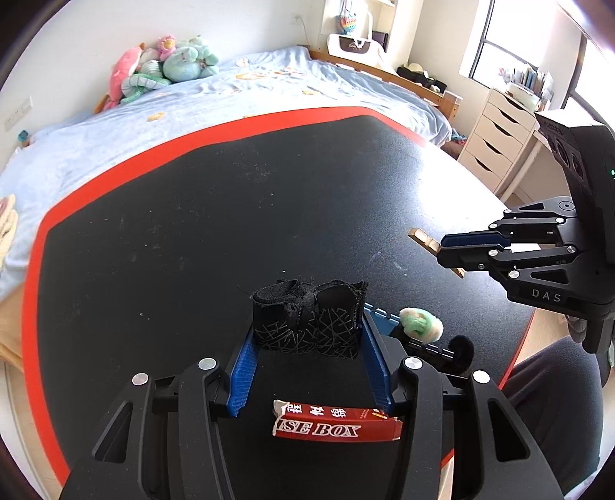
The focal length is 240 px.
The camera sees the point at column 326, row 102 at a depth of 24.3 inches.
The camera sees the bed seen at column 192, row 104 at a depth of 22.2 inches.
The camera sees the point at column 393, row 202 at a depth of 10.3 inches.
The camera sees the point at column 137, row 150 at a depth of 15.7 inches.
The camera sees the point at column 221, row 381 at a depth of 2.8 inches.
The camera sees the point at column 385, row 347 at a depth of 3.4 inches.
